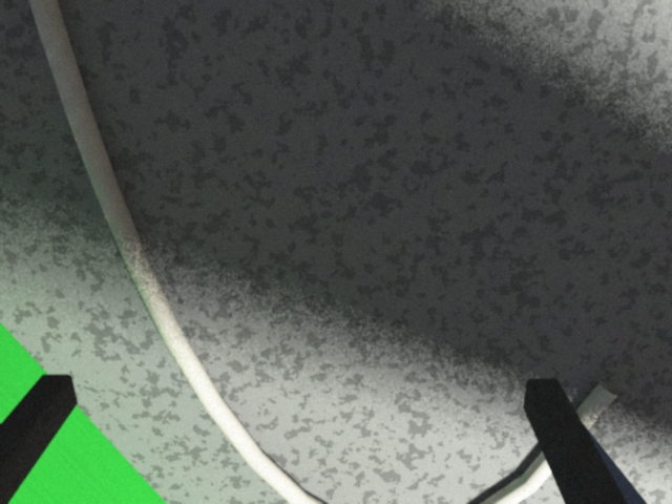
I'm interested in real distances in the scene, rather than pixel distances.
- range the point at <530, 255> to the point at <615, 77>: 0.052 m.
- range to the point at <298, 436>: 0.189 m.
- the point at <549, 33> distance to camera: 0.141 m.
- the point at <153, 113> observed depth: 0.149 m.
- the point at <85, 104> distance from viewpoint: 0.145 m.
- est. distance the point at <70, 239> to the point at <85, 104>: 0.041 m.
